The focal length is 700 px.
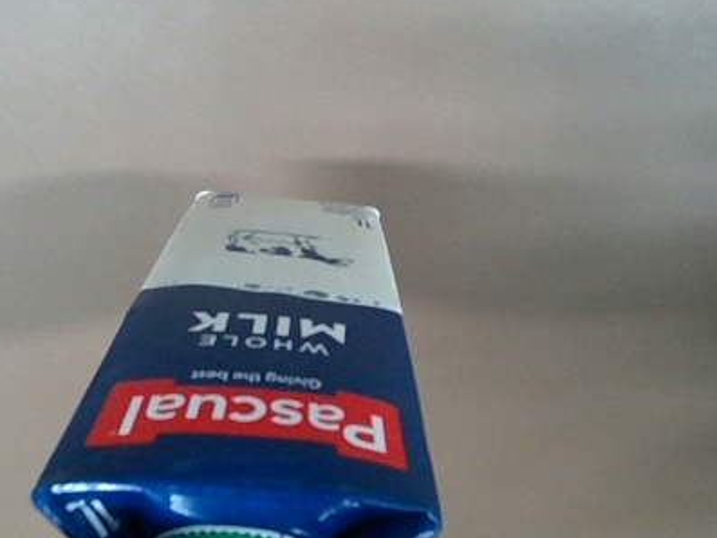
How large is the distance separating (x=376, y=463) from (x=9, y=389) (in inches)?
15.11

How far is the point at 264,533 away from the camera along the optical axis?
0.109 meters

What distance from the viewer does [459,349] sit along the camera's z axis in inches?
17.50

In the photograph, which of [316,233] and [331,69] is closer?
[316,233]

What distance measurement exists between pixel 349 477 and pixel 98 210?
0.325 meters

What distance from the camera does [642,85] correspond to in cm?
40.1

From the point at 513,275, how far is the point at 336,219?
0.221 m

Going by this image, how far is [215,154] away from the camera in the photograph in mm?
389

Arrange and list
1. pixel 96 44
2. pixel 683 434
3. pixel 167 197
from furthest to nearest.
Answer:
pixel 683 434 > pixel 167 197 > pixel 96 44

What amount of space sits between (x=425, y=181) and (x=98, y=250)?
194 mm

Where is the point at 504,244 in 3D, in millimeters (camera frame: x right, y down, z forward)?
(86, -14, 424)

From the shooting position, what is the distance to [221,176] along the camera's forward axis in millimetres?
393

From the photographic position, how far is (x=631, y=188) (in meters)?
0.420

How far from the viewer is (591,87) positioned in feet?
1.306

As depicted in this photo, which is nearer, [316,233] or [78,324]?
[316,233]

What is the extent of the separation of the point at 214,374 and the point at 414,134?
287mm

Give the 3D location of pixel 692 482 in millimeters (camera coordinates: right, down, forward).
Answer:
(228, 147, 495)

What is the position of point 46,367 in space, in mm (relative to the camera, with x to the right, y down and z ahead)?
(-196, 62, 421)

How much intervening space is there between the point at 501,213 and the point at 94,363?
264mm

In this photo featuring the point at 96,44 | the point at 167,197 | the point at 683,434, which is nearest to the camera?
the point at 96,44

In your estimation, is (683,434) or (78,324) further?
(683,434)

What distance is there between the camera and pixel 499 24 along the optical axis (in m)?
0.382

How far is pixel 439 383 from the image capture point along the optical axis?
0.451 m
